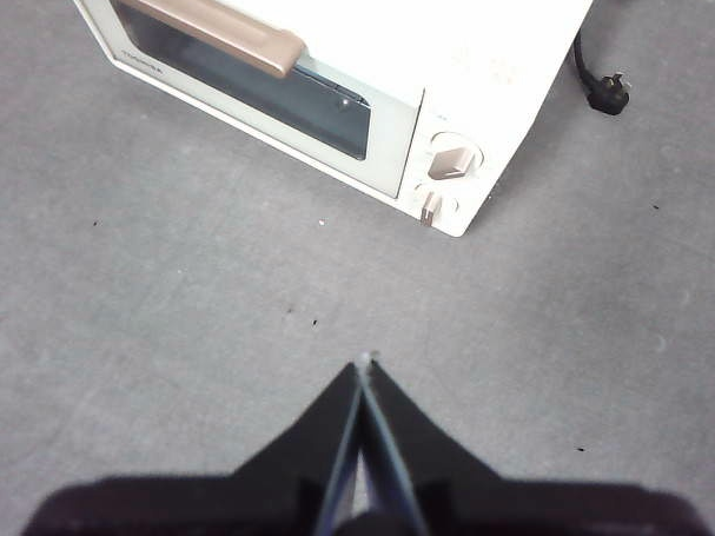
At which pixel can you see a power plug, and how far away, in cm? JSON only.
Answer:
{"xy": [604, 92], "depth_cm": 53.8}

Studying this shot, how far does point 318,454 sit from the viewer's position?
3.37 inches

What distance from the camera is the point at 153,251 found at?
0.476 metres

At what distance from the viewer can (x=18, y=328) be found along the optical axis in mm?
449

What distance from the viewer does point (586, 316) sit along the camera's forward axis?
0.481 m

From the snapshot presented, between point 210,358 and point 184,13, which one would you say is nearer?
point 184,13

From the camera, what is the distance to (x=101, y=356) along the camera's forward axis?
446mm

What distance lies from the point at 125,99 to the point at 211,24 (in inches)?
9.42

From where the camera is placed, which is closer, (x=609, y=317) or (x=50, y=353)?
(x=50, y=353)

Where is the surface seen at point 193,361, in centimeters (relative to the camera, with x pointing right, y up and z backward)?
(-13.8, -7.8, -45.0)

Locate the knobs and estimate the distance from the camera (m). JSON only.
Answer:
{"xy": [451, 158], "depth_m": 0.342}

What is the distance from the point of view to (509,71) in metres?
0.307

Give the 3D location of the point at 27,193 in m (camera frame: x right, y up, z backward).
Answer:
(-0.296, 0.067, -0.485)

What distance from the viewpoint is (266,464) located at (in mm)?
82

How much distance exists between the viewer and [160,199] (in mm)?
491

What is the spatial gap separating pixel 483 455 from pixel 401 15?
1.112 feet

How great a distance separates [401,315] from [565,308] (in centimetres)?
15.2

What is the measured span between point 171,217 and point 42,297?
0.125 meters

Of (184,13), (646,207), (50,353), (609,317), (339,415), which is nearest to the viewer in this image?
(339,415)
